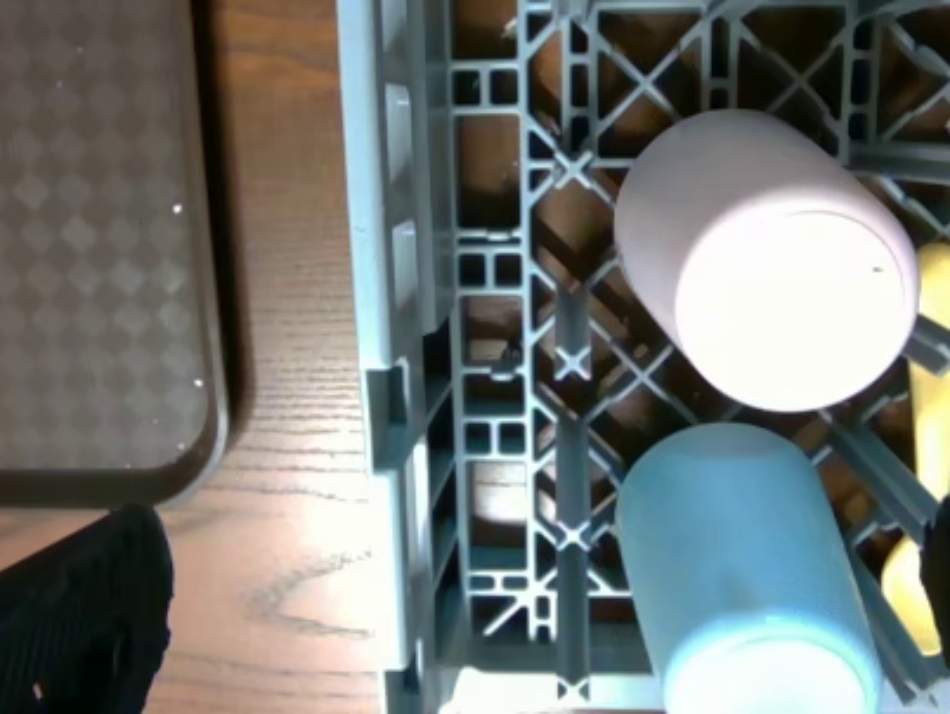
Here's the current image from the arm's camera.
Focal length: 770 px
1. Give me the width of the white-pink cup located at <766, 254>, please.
~6 cm
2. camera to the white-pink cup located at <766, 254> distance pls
~17 cm
